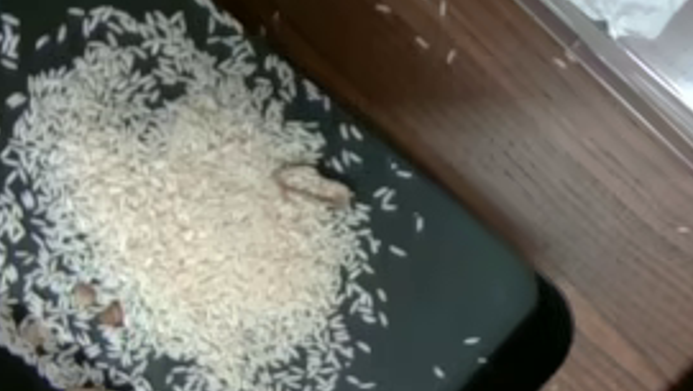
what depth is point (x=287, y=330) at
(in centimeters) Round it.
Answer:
In this image, the depth of point (x=287, y=330) is roughly 36 centimeters.
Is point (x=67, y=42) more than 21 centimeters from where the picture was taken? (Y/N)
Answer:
Y
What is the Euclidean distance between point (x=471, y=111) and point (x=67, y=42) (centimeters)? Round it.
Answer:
Point (x=67, y=42) lies at a distance from point (x=471, y=111) of about 16 centimeters.
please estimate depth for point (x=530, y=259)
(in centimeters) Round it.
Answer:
The z-distance from the camera to point (x=530, y=259) is 34 centimeters.
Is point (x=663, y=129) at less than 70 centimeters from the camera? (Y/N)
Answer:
Y
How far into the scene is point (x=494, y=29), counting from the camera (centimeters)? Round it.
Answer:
The depth of point (x=494, y=29) is 32 centimeters.
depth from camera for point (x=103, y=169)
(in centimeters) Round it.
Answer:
Judging by eye, point (x=103, y=169) is 36 centimeters from the camera.
